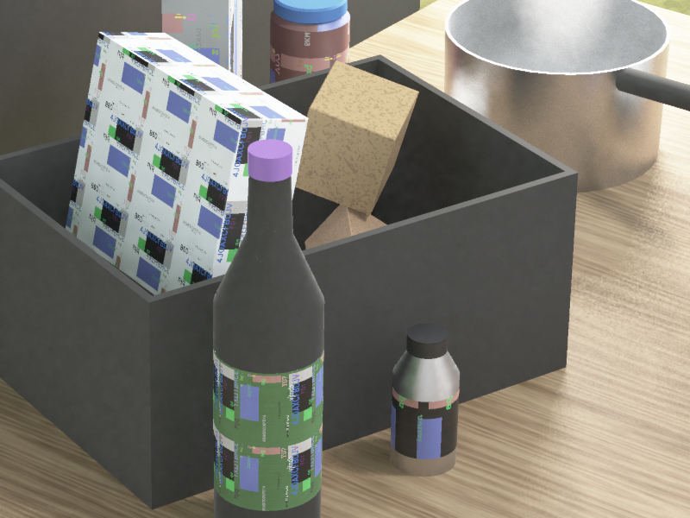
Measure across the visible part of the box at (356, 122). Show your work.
Actual size ≈ 10.5 cm
Edge pixels: (328, 198), (375, 75)
Size in the image = √((375 − 328)² + (198 − 75)²) = 132 px
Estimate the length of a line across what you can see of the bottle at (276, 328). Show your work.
Actual size ≈ 7.5 cm
Edge pixels: (214, 328), (323, 328)
Size in the image = 323 − 214 = 109 px
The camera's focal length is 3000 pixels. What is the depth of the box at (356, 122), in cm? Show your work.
Distance = focal length × actual size ÷ size in the image = 3000 × 10.5 ÷ 132 = 238.6 cm
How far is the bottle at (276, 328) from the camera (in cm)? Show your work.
Distance = focal length × actual size ÷ size in the image = 3000 × 7.5 ÷ 109 = 206.4 cm
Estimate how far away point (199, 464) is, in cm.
216.9
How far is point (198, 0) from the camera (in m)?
2.372
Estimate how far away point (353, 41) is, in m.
3.104
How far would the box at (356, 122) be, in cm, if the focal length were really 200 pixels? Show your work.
Distance = focal length × actual size ÷ size in the image = 200 × 10.5 ÷ 132 = 15.9 cm
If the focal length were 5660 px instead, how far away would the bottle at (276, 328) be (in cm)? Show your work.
Distance = focal length × actual size ÷ size in the image = 5660 × 7.5 ÷ 109 = 389.4 cm
